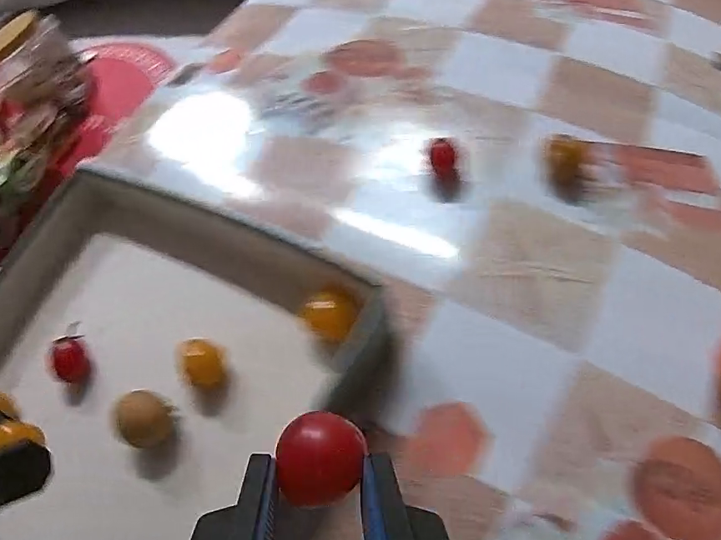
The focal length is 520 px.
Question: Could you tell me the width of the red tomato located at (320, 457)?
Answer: Roughly 2.1 centimetres.

